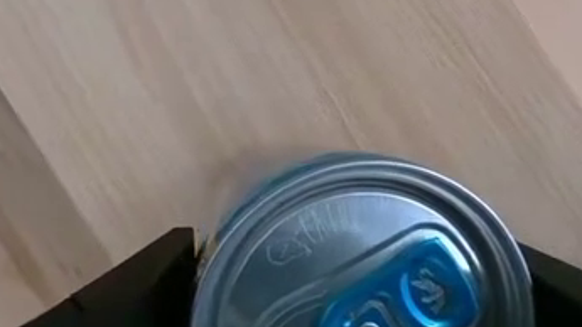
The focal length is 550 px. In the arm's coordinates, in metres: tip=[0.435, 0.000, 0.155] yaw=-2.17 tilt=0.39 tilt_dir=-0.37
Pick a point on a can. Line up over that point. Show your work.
Can: pixel (356, 223)
Where the gripper would land: (349, 250)
Offset right in the image ≈ 0.001 m
Offset up in the image ≈ 0.007 m
Image right, in the arm's axes = (cos(yaw), sin(yaw)) = (cos(-2.17), sin(-2.17)) = (-0.564, -0.826)
Image up, in the arm's axes = (-sin(yaw), cos(yaw)) = (0.826, -0.564)
Move = offset right × image right + offset up × image up = 0.001 × (-0.564, -0.826) + 0.007 × (0.826, -0.564) = (0.005, -0.005) m
Goal = tip + move = (0.435, 0.000) + (0.005, -0.005) = (0.440, -0.005) m
Distance to move = √(0.005² + (-0.005)²) = 0.007 m
Lined up already (within 0.02 m)? 0.007 < 0.02, so yes
